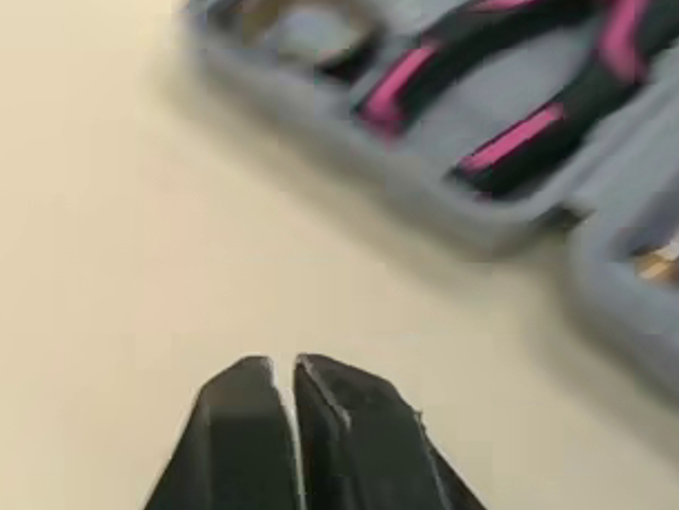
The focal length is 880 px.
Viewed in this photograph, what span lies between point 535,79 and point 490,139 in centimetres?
2.4

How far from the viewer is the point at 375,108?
8.89 inches

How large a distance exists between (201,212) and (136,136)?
0.111ft

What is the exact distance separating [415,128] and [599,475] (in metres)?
0.100

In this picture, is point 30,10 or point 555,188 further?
point 30,10

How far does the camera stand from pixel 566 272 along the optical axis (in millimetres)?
224

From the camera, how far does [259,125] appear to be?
0.817ft

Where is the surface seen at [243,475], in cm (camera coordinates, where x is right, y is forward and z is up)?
(-0.8, 7.1, -1.8)

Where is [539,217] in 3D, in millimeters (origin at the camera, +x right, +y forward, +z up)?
(44, 206, 8)

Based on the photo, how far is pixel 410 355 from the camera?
209mm

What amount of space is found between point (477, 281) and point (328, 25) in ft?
0.287

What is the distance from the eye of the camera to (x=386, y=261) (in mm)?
224

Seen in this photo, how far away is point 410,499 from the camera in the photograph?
7.0 cm

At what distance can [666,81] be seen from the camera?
0.234m

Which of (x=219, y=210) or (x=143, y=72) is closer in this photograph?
(x=219, y=210)

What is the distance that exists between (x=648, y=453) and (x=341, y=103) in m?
0.110

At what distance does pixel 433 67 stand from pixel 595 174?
5.2 cm

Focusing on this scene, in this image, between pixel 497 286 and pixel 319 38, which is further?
pixel 319 38

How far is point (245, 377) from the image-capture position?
8.8cm

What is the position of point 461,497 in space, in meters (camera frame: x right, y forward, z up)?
(0.010, 0.073, -0.020)

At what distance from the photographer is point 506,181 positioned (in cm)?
21.5
